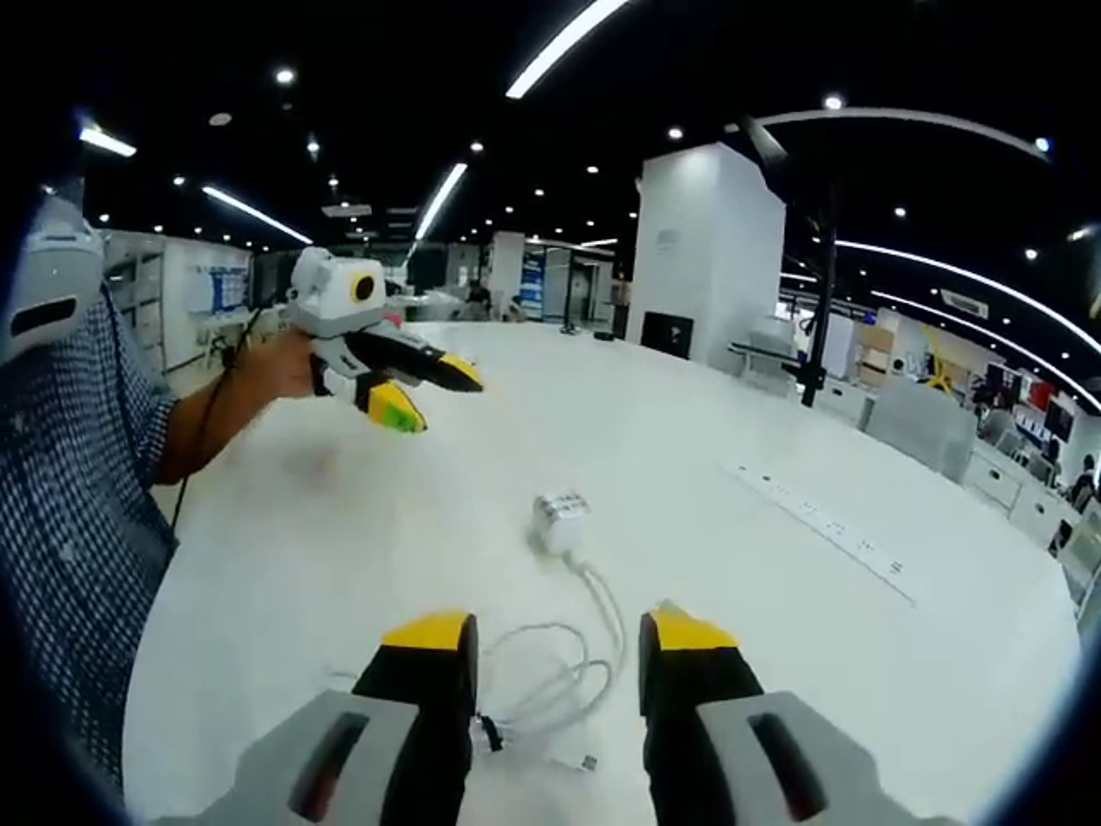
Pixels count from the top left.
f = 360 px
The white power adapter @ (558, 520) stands 3.6 centimetres high.
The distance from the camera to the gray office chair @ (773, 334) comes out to 222.8 centimetres.
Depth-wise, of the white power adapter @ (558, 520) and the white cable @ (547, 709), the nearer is the white cable.
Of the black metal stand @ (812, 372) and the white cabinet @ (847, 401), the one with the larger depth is the white cabinet.
